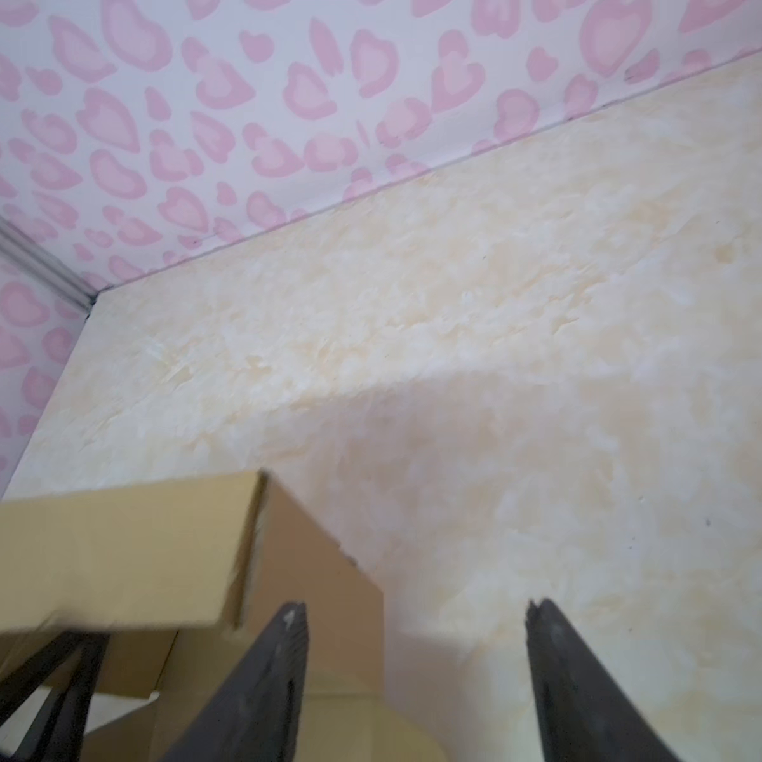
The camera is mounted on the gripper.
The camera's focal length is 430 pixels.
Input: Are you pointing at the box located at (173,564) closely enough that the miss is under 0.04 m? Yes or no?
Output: no
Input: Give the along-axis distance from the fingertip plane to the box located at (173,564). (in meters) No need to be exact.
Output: 0.04
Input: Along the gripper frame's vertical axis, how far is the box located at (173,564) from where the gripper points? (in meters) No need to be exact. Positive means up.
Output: -0.03
